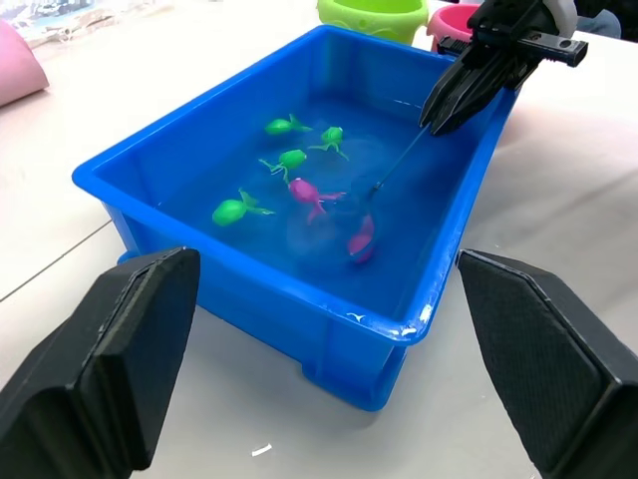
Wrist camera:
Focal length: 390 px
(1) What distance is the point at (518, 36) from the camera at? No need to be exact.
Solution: 26 centimetres
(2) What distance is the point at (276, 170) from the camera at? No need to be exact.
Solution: 32 centimetres
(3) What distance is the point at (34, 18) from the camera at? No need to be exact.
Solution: 56 centimetres
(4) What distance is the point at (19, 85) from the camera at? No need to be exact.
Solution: 42 centimetres
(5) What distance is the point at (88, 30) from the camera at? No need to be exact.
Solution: 55 centimetres
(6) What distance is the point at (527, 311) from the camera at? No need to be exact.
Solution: 7 centimetres
